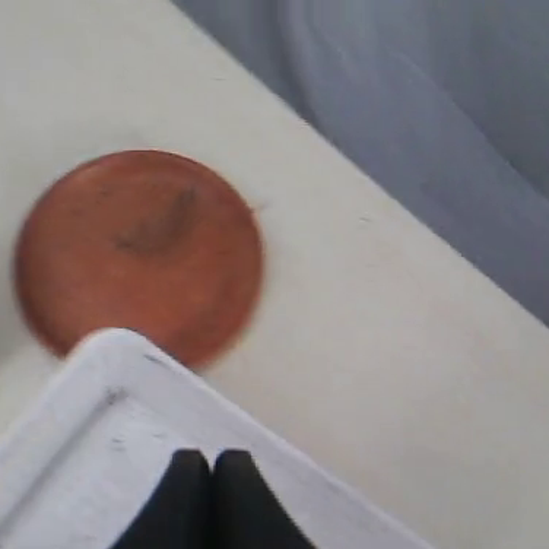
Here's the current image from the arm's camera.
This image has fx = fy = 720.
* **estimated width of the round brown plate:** 14 centimetres
